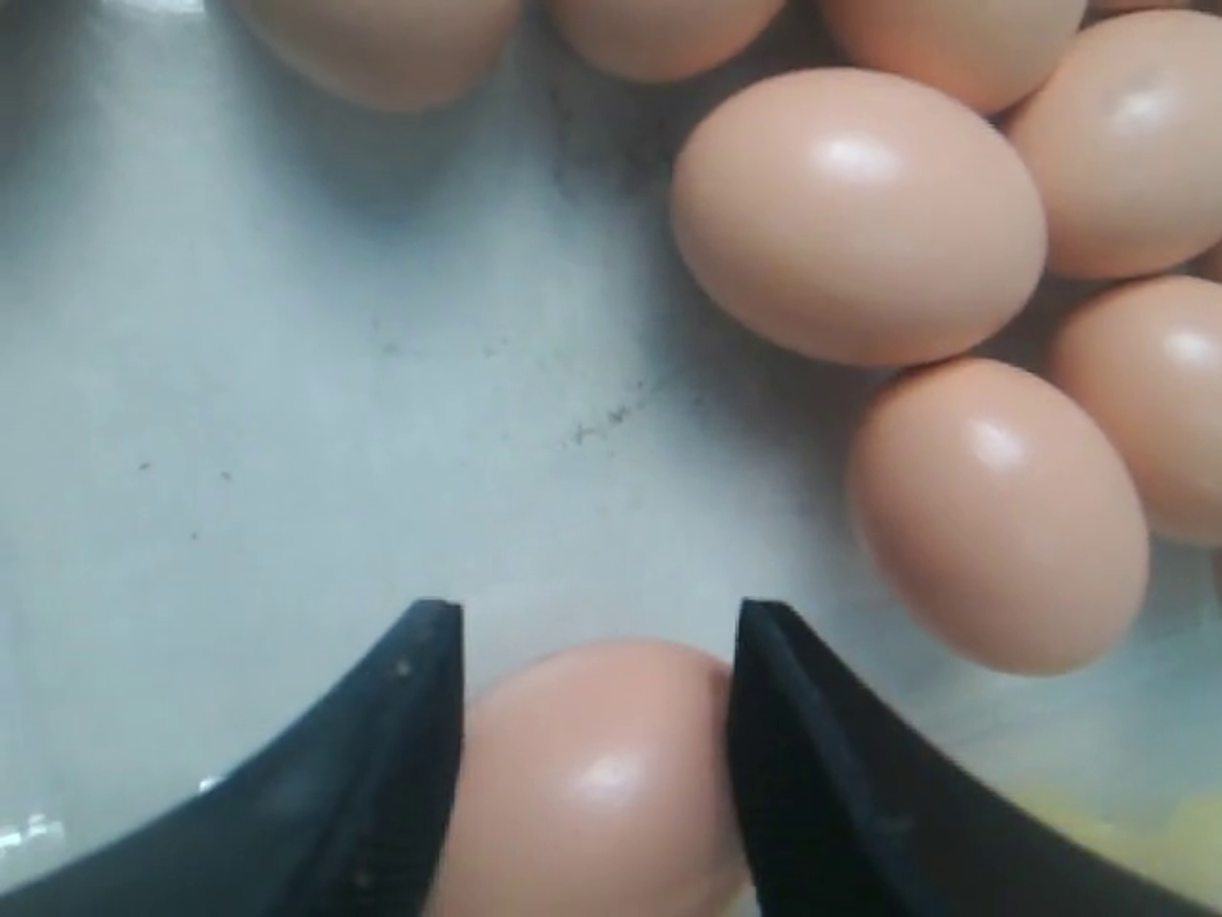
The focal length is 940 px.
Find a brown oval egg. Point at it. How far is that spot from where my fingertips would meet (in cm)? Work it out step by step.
Where the fingertips would meet: pixel (603, 668), depth ≈ 12.0 cm
Brown oval egg: pixel (995, 505), depth ≈ 13.5 cm
Forward = object depth - fingertip depth = 13.5 - 12.0 = 1.5 cm
Right of the fingertips ≈ 5.6 cm
Down from the fingertips ≈ -1.9 cm
Total distance = √(forward² + right² + down²) = √(1.5² + 5.6² + (-1.9)²) = 6.1 cm
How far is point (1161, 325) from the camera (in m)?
0.149
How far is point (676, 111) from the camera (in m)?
0.158
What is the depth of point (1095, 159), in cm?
14.2
